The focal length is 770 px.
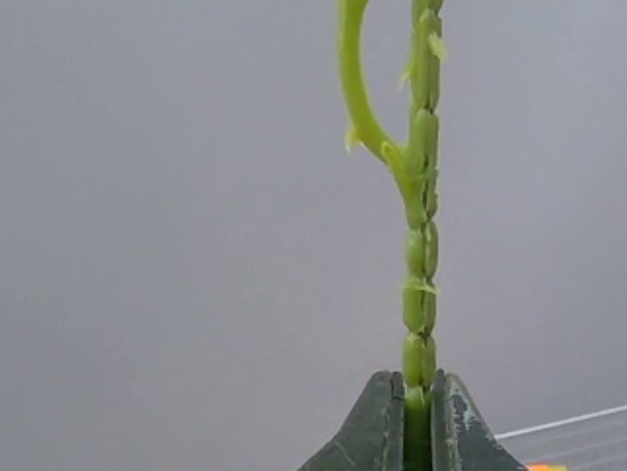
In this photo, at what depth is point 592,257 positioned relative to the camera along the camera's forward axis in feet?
2.007

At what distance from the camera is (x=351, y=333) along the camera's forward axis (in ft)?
1.859

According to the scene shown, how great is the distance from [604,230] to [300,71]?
0.278 meters

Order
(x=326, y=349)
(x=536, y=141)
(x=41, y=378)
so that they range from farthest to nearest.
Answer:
(x=536, y=141)
(x=326, y=349)
(x=41, y=378)

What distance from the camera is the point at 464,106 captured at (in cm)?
60.2

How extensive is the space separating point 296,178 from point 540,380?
0.250 metres

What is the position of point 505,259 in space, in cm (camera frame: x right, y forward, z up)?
(15.3, 59.8, -1.9)

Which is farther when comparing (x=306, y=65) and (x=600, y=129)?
(x=600, y=129)

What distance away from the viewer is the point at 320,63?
1.885ft

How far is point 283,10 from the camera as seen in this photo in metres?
0.572

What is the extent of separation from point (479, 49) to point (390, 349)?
0.813 ft

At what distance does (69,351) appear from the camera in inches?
20.72

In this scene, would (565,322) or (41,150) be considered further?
(565,322)

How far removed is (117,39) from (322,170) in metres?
0.161

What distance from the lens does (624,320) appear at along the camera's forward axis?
612 millimetres

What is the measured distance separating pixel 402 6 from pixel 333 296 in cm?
22.6

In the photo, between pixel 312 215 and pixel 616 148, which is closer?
pixel 312 215

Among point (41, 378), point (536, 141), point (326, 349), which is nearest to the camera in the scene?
point (41, 378)

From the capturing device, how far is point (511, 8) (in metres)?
0.617

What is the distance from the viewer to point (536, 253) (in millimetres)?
603

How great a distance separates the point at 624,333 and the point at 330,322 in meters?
0.252

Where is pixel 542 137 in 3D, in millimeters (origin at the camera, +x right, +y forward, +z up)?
(186, 613, 81)

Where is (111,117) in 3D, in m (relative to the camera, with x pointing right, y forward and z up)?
(-0.132, 0.543, 0.078)
